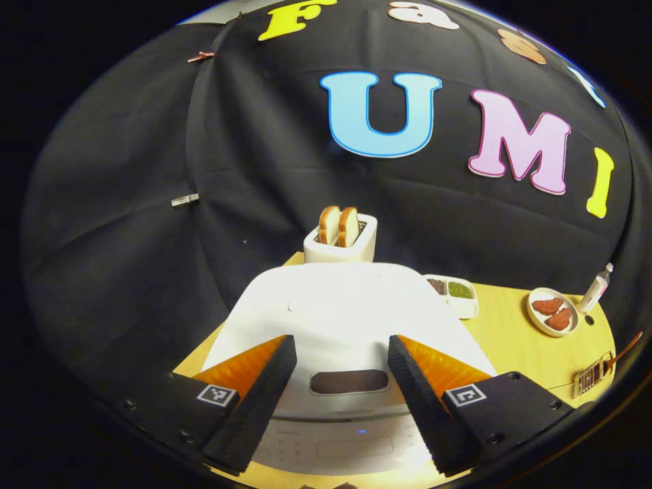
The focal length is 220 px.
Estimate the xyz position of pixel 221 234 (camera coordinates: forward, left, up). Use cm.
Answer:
(72.9, 38.3, 4.2)

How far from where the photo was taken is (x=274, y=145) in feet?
1.81

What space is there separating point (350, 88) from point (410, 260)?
1.881ft

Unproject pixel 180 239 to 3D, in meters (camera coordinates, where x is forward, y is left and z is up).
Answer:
(0.643, 0.518, 0.023)

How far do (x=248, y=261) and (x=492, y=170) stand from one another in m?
0.87

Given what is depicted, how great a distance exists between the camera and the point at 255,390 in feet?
0.26

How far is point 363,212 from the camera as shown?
581 mm

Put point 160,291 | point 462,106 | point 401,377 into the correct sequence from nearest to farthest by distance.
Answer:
point 401,377 < point 462,106 < point 160,291

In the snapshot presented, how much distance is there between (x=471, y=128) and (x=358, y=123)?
0.29 metres

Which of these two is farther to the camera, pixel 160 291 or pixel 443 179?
pixel 160 291

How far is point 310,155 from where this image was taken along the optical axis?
0.54 meters

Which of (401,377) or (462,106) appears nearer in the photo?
(401,377)

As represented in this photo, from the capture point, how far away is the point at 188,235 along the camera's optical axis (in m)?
0.67

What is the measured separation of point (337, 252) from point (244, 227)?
44.5 centimetres

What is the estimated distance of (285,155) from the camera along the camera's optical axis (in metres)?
0.56

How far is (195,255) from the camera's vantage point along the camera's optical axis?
709 millimetres

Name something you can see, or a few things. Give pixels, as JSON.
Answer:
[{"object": "closed rice cooker", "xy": [344, 312]}]

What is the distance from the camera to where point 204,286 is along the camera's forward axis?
0.76 m
